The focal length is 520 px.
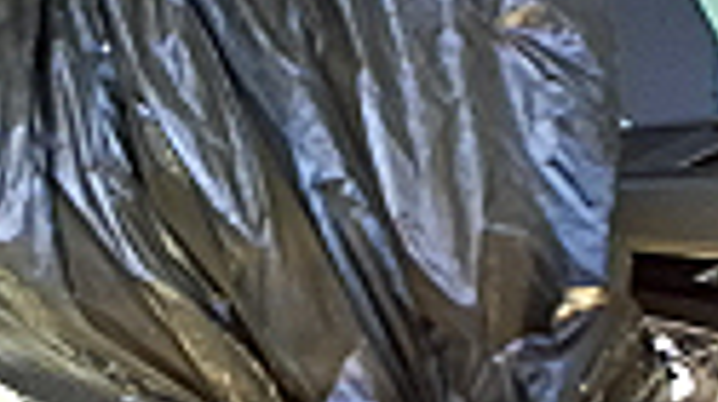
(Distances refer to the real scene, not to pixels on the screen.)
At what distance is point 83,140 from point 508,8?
11.0 cm

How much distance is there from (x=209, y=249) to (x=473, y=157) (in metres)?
0.067

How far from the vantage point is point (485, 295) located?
12.0cm

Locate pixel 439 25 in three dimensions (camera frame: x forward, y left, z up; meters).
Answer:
(0.120, -0.018, 0.041)

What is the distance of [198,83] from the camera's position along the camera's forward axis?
12.4 centimetres

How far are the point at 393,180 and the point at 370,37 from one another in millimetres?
34

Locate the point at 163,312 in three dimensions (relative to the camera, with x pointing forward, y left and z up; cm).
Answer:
(13.3, 5.1, -2.9)

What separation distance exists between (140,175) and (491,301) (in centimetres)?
9.1

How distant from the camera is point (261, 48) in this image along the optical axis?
123 millimetres

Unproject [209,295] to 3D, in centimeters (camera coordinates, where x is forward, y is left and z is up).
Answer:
(13.0, 3.8, -2.4)

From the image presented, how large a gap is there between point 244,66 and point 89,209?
0.055 meters

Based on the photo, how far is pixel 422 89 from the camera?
0.392 feet

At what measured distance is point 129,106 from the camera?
0.129 m

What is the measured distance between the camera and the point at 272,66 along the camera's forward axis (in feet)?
0.404

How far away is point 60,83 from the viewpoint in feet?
0.429

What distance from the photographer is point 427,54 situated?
120mm

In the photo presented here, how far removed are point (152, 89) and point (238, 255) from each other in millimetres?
47

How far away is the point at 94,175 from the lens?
0.130 meters
